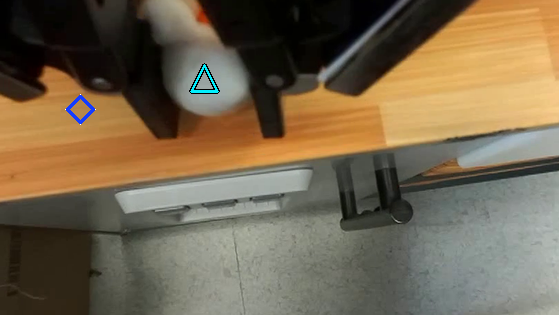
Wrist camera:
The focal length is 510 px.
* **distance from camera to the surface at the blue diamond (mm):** 179
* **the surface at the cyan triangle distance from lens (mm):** 135
